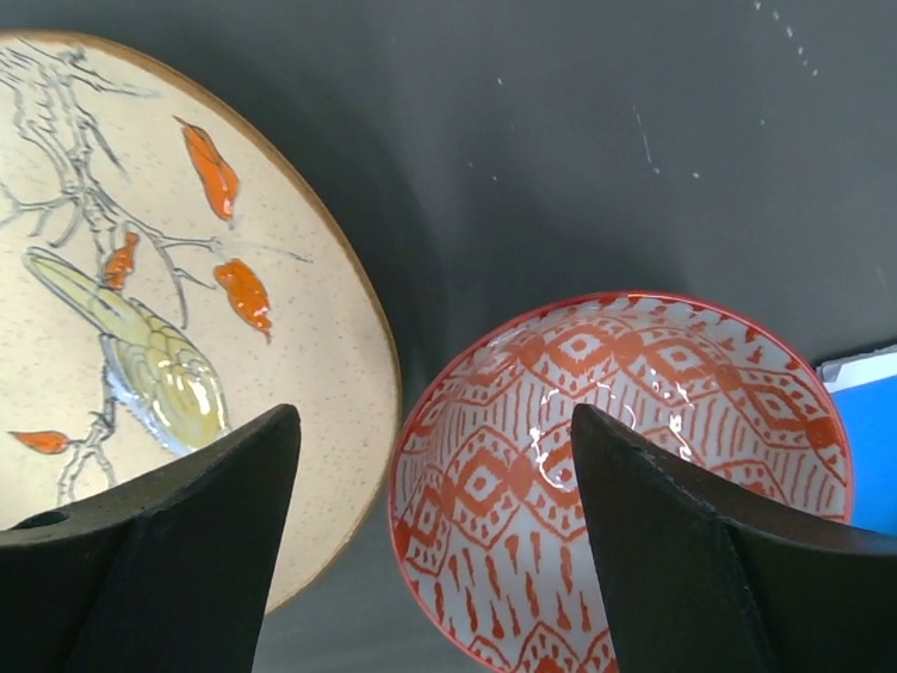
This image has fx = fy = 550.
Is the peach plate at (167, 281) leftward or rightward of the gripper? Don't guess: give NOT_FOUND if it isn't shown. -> The peach plate at (167, 281)? left.
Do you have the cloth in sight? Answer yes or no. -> No
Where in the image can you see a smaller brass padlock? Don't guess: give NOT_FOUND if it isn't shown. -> NOT_FOUND
